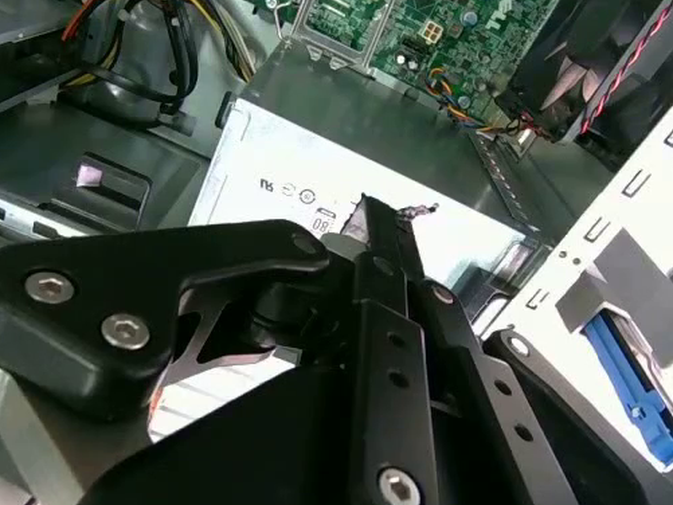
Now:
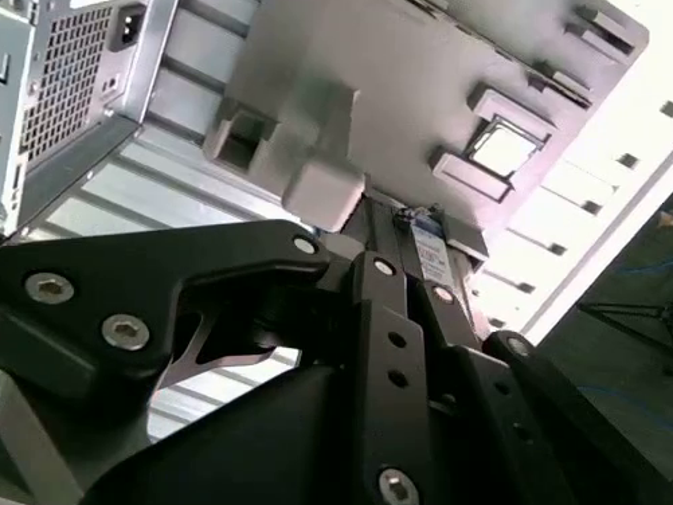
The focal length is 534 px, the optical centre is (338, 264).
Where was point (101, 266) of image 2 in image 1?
on the gripper
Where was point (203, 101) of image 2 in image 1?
hidden
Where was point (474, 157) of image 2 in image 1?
out of view
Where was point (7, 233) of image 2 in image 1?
hidden
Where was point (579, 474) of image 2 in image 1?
on the gripper
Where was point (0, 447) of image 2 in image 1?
on the gripper
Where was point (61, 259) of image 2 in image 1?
on the gripper
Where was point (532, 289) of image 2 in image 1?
out of view
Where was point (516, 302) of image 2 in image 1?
out of view
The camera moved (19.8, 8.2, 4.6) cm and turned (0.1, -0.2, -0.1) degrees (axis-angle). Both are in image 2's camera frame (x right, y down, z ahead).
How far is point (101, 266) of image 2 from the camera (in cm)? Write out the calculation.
Match in image 1: it moves with the camera, so can't triangulate
Estimated depth: about 8.3 cm
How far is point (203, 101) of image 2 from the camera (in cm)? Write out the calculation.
Match in image 1: hidden, so can't triangulate
Estimated depth: about 35.3 cm
